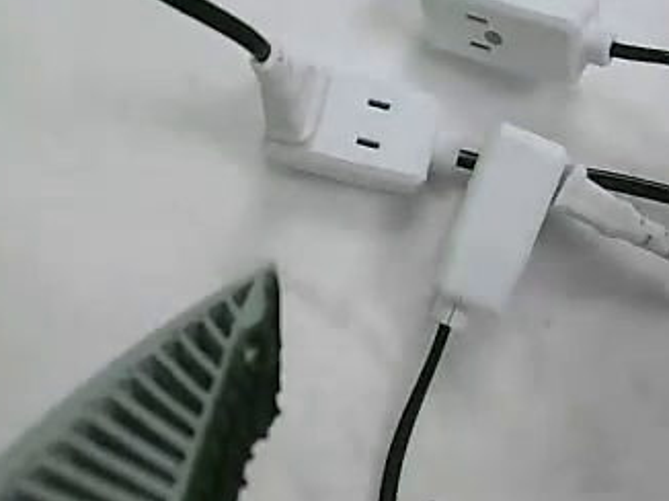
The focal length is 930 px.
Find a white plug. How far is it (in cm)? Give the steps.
Location: (358, 130)
Endpoints: (327, 175), (355, 74)
Size in pixels = √((355 - 327)² + (175 - 74)²) = 105 px
Actual size ≈ 2.9 cm
Distance from the camera = focal length × actual size / size in pixels = 930 × 2.9 / 105 = 25.7 cm
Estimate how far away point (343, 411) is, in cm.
25.4
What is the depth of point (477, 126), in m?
0.27
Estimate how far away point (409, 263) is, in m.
0.26
